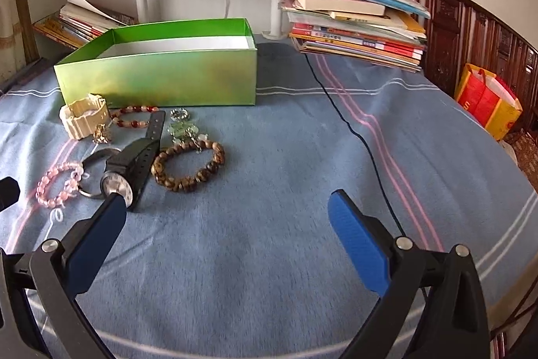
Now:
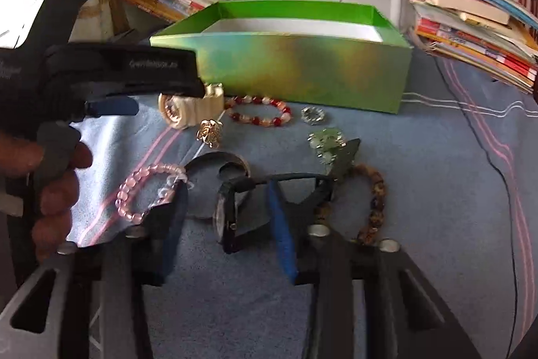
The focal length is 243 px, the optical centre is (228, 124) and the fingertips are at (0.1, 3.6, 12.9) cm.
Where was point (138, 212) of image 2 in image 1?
[52, 198]
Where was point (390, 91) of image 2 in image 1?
[245, 88]
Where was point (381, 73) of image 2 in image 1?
[236, 73]
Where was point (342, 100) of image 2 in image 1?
[204, 100]
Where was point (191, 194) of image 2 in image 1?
[87, 181]
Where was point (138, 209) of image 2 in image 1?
[51, 197]
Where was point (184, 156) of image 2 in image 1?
[82, 155]
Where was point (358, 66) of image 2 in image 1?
[217, 71]
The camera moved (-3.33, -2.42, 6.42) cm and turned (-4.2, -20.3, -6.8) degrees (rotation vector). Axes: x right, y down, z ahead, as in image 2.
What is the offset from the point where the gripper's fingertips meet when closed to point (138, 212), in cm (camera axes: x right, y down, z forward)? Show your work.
Same point in image 1: (52, 198)
Lens distortion: too large to triangulate
Depth: about 15.9 cm
Right of the camera: about -6.5 cm
Down from the camera: about 6.4 cm
From the fingertips = (right, down, depth) - fingertips = (-6.5, 6.4, 15.9) - (0.1, 3.6, 12.9) = (-6.6, 2.8, 3.0) cm
Would the fingertips close on that exact spot? no
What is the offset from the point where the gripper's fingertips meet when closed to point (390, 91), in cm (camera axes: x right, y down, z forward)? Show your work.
Same point in image 1: (245, 88)
Lens distortion: too large to triangulate
Depth: about 19.2 cm
Right of the camera: about 15.5 cm
Down from the camera: about -3.1 cm
From the fingertips = (right, down, depth) - fingertips = (15.5, -3.1, 19.2) - (0.1, 3.6, 12.9) = (15.4, -6.7, 6.3) cm
Would the fingertips close on that exact spot? no
